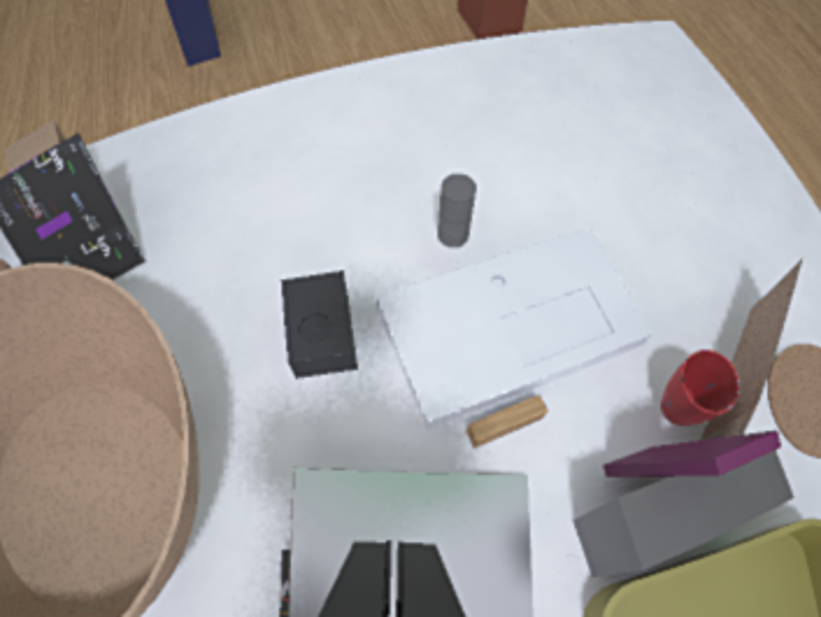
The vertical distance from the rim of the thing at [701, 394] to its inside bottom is 5.1 cm.
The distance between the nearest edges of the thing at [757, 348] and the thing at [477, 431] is 12.4 cm.
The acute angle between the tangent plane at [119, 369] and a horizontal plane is 68°.
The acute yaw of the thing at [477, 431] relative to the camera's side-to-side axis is 23°.
